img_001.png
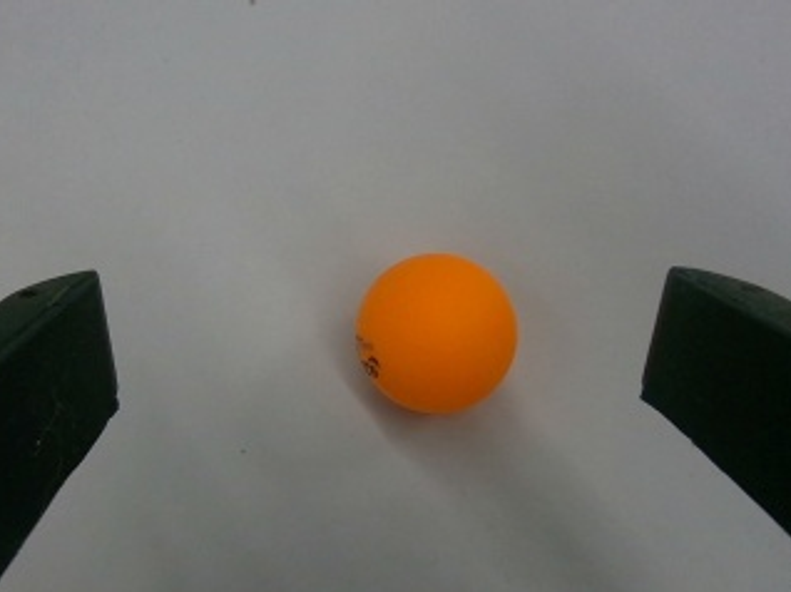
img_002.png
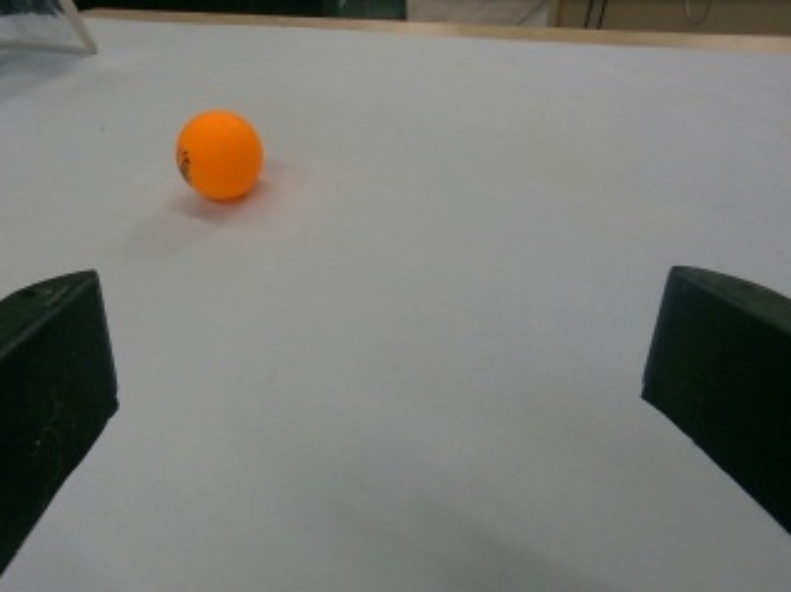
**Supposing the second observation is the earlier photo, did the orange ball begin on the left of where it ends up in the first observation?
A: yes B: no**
A: yes

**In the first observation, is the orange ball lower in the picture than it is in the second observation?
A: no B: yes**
B: yes

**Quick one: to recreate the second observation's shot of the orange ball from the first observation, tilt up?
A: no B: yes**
A: no

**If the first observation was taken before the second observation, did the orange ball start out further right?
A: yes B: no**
A: yes

